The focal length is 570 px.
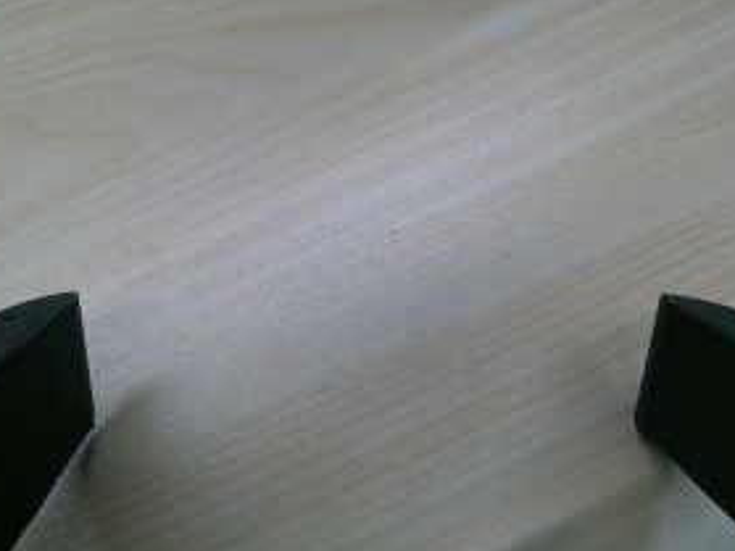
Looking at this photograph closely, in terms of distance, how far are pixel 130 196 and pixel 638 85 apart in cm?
16.6

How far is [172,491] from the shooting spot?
12.8 centimetres

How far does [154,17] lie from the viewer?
19.8 centimetres

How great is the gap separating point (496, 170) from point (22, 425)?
142 millimetres

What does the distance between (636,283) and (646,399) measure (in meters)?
0.054

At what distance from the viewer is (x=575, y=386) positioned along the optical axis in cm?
14.6

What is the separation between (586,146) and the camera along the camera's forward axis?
0.598ft

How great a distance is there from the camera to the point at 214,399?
5.45 inches

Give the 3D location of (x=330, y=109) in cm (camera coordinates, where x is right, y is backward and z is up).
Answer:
(-1.2, -18.4, 5.3)

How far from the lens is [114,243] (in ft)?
0.515

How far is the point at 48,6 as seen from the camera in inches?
7.81

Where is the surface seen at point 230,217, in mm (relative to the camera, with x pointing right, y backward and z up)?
(-40, -163, 17)

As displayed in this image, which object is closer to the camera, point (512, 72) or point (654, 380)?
point (654, 380)

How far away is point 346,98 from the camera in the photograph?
18.6 centimetres

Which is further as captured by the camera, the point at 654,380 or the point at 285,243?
the point at 285,243

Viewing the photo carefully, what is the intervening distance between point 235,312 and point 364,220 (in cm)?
4.5

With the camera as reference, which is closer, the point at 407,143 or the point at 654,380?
the point at 654,380

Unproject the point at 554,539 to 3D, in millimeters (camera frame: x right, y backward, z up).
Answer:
(41, -129, -58)

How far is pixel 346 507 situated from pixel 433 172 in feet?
0.321

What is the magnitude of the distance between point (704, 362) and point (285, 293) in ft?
0.311

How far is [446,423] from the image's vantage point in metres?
0.140
